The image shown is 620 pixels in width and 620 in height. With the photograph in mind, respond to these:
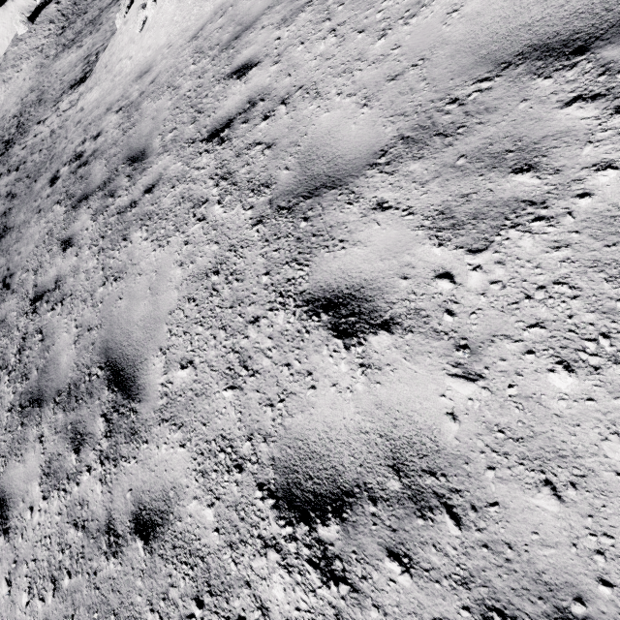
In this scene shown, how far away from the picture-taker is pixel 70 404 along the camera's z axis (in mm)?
3311

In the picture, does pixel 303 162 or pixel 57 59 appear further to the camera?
pixel 57 59

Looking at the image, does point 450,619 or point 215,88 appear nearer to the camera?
point 450,619

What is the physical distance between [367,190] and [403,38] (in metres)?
1.52

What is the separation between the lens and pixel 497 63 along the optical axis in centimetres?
197

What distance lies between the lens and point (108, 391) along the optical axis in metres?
3.05

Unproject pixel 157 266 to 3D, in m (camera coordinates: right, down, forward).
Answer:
(-1.70, -0.48, 3.45)

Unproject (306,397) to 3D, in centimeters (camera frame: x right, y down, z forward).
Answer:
(-2, 53, 186)

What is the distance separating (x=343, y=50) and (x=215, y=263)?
240 cm

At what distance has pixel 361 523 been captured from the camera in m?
1.47

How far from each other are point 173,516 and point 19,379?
3726mm

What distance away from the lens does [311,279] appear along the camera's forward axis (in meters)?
2.16

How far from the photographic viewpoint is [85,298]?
416cm

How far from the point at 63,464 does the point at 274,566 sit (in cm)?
254

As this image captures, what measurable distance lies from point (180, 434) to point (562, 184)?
280cm

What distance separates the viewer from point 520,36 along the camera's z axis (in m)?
1.92

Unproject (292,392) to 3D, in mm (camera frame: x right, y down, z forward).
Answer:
(-111, 514, 1925)

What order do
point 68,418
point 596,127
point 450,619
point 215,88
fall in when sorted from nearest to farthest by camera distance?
point 450,619, point 596,127, point 68,418, point 215,88

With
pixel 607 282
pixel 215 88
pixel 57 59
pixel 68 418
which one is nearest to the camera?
pixel 607 282

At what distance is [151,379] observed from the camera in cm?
274

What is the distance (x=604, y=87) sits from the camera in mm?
1551

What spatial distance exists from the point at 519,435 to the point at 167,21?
10686mm

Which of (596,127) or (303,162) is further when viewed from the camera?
(303,162)
